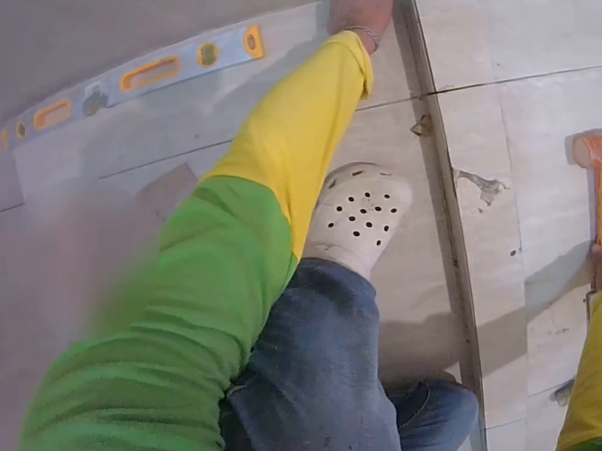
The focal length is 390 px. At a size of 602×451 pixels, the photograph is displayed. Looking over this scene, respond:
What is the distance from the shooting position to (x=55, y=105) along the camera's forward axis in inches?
22.84

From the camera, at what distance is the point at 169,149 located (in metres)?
0.578

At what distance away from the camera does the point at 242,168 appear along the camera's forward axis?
265 millimetres

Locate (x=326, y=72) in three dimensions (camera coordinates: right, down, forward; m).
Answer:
(0.021, -0.139, 0.333)

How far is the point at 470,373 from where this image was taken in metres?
0.629

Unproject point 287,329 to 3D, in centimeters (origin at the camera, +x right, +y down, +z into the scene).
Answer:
(-1.1, 6.8, 24.7)

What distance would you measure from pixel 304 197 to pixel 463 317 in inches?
17.62

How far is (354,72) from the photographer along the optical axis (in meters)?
0.358

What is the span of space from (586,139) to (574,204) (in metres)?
0.112

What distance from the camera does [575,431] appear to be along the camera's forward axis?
28.6 cm

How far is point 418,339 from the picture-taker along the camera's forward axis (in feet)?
2.024

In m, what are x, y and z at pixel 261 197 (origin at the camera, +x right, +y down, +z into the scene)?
(-0.026, -0.018, 0.254)

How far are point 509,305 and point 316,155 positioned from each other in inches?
15.84

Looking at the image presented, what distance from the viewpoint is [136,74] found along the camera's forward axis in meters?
0.536

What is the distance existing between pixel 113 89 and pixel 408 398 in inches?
26.68

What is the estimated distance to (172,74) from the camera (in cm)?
52.8
